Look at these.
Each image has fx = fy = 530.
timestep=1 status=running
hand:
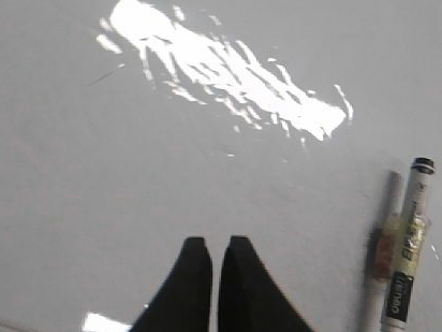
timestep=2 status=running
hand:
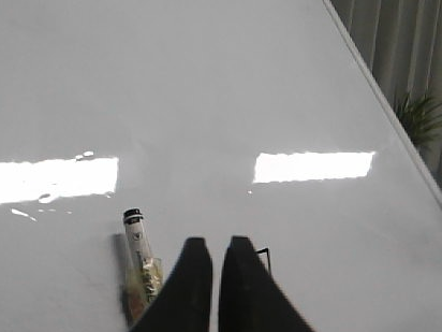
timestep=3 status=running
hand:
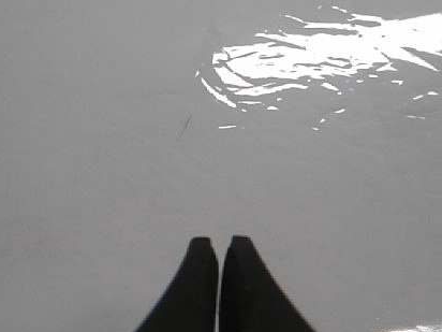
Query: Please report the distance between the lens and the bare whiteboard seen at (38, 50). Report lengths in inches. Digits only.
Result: 12.0
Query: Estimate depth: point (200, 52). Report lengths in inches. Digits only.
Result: 11.9
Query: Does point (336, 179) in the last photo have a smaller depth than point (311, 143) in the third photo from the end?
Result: Yes.
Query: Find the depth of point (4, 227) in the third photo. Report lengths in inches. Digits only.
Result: 10.7
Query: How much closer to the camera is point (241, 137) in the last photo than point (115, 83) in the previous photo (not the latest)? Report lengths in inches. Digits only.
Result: 7.6
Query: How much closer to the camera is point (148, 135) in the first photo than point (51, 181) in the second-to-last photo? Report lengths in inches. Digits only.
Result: 4.1
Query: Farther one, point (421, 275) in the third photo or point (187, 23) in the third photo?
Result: point (187, 23) in the third photo
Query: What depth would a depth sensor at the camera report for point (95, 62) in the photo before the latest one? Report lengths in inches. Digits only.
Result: 18.7
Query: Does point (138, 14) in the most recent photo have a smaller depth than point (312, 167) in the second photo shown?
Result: Yes.
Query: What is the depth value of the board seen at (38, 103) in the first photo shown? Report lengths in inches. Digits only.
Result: 10.5
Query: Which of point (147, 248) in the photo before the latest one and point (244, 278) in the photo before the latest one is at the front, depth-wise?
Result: point (244, 278) in the photo before the latest one
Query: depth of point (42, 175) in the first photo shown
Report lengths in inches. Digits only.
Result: 10.4
